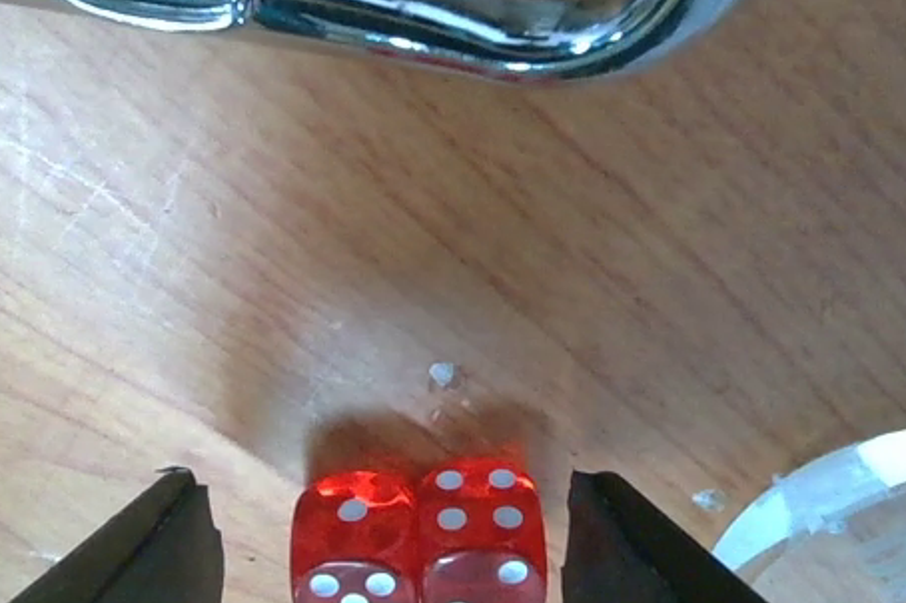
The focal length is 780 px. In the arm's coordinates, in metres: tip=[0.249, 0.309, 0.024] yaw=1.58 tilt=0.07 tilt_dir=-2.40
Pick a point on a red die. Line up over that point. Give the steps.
Red die: pixel (481, 528)
Going straight down, the gripper lands at: (395, 453)
Gap right in the image ≈ 0.011 m
Gap up in the image ≈ -0.003 m
Image right, in the arm's axes = (cos(yaw), sin(yaw)) = (cos(1.58), sin(1.58)) = (-0.009, 1.000)
Image up, in the arm's axes = (-sin(yaw), cos(yaw)) = (-1.000, -0.009)
Move = gap right · image right + gap up · image up = 0.011 · (-0.009, 1.000) + (-0.003) · (-1.000, -0.009) = (0.003, 0.011) m
New position = tip + move = (0.249, 0.309) + (0.003, 0.011) = (0.252, 0.320) m
Length of the move = √(0.003² + 0.011²) = 0.011 m
Lined up already (within 0.02 m)? 0.011 < 0.02, so yes
